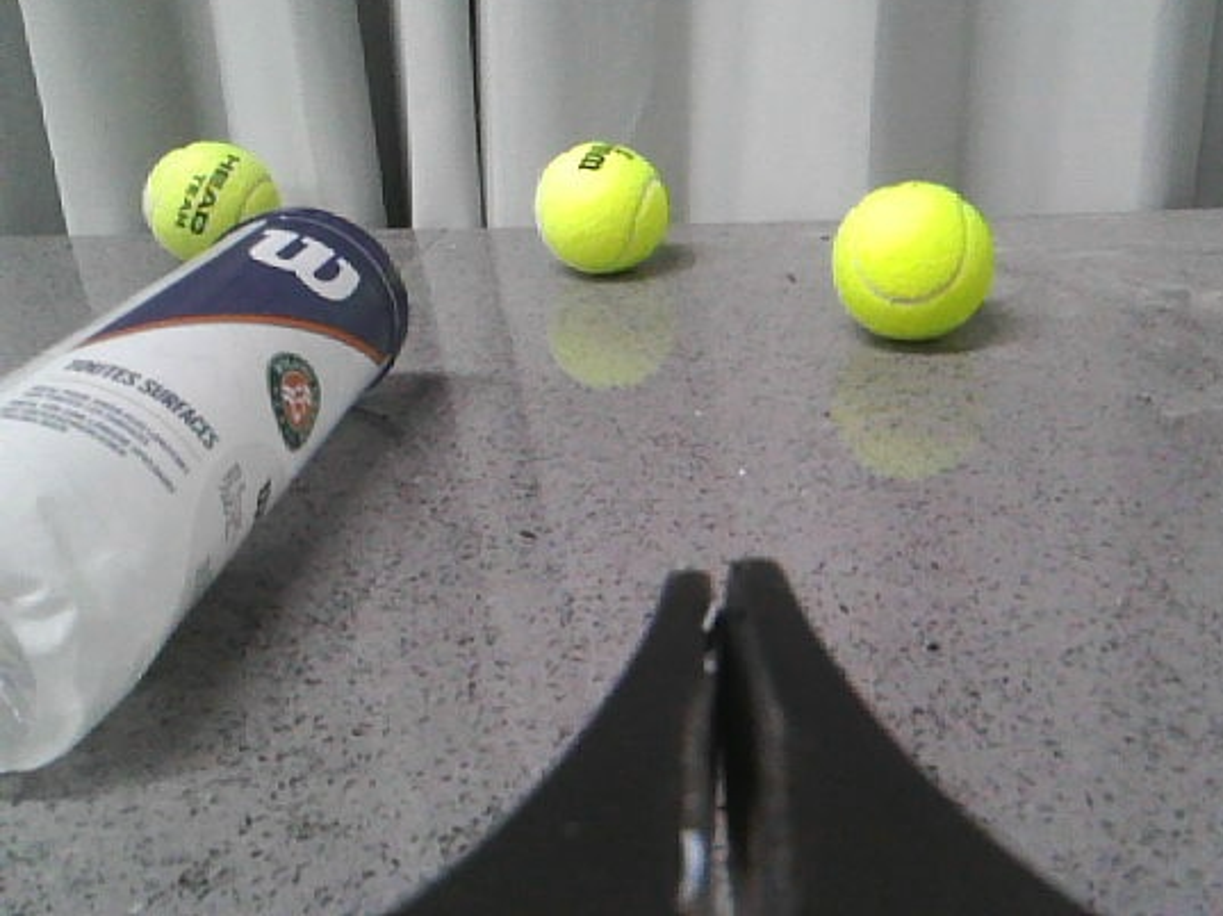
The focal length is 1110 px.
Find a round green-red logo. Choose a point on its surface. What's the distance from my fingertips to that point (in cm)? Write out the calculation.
Where the fingertips would meet: at (743, 648), depth ≈ 11.7 cm
Round green-red logo: at (297, 393), depth ≈ 33.7 cm
Forward = object depth - fingertip depth = 33.7 - 11.7 = 22.0 cm
Right of the fingertips ≈ -13.3 cm
Down from the fingertips ≈ -1.7 cm
Total distance = sqrt(forward^2 + right^2 + down^2) = sqrt(22.0^2 + (-13.3)^2 + (-1.7)^2) = 25.8 cm
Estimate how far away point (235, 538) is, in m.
0.296
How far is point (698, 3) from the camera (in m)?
0.648
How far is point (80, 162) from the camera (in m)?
0.691
